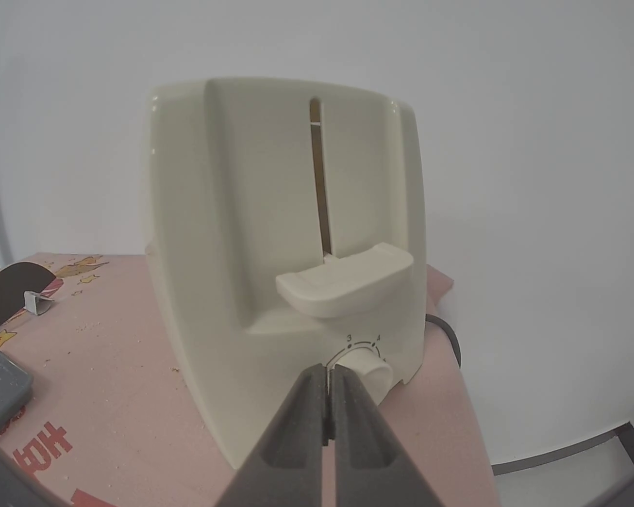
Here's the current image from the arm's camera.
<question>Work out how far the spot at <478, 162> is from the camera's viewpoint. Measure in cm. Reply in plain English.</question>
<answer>From where the picture was taken, the spot at <478, 162> is about 29.2 cm away.</answer>
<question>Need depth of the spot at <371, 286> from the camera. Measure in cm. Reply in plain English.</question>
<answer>The estimated depth of the spot at <371, 286> from the camera is 7.8 cm.</answer>
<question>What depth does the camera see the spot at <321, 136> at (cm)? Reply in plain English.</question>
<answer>In camera coordinates, the spot at <321, 136> has a depth of 8.7 cm.</answer>
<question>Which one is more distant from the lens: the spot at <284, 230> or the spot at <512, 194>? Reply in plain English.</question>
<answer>Depth comparison of the spot at <284, 230> and the spot at <512, 194>: the farther is the spot at <512, 194>.</answer>
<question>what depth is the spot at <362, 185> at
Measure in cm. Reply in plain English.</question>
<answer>The spot at <362, 185> has a depth from the camera of 9.8 cm.</answer>
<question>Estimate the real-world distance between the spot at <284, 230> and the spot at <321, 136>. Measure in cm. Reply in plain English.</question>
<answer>A string stretched from the spot at <284, 230> to the spot at <321, 136> would measure 3.8 cm.</answer>
